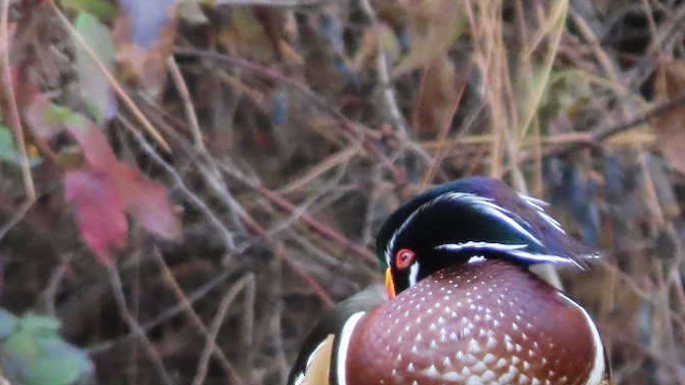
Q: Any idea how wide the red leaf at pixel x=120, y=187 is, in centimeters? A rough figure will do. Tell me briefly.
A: The red leaf at pixel x=120, y=187: about 4 cm.
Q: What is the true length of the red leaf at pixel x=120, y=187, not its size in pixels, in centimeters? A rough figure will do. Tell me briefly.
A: It measures roughly 8 cm.
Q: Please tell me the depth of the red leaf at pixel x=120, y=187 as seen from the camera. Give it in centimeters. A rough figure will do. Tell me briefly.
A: I'd estimate 104 cm.
